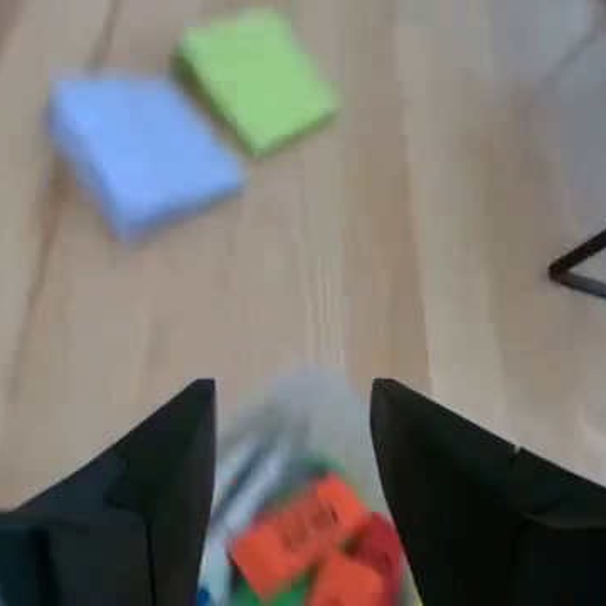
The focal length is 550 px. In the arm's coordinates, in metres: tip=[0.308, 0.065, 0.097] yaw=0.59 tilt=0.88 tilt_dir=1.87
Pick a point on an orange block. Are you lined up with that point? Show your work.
Orange block: at (292, 537)
Where the gripper would land if lowered straight down: (169, 486)
Offset right in the image ≈ 0.038 m
Offset up in the image ≈ -0.018 m
Image right, in the arm's axes = (cos(yaw), sin(yaw)) = (cos(0.59), sin(0.59)) = (0.831, 0.556)
Image up, in the arm's axes = (-sin(yaw), cos(yaw)) = (-0.556, 0.831)
Move = offset right × image right + offset up × image up = 0.038 × (0.831, 0.556) + (-0.018) × (-0.556, 0.831) = (0.042, 0.006) m
New position = tip + move = (0.308, 0.065) + (0.042, 0.006) = (0.350, 0.071) m
Distance to move = √(0.042² + 0.006²) = 0.042 m
Lined up (within 0.02 m)? 0.042 ≥ 0.02, so no
